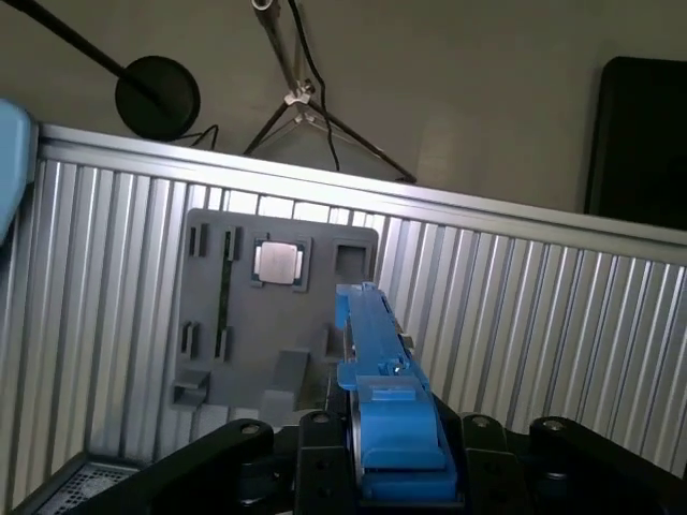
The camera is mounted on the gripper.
1. the depth at the spot at (450,60) in inches?
48.6 inches
2. the depth at the spot at (391,380) in inches?
4.5 inches
3. the depth at the spot at (198,432) in inches?
18.9 inches
4. the depth at the spot at (151,351) in inches?
18.6 inches
5. the depth at the spot at (149,33) in inches?
49.0 inches
6. the depth at the spot at (22,401) in inches?
18.7 inches
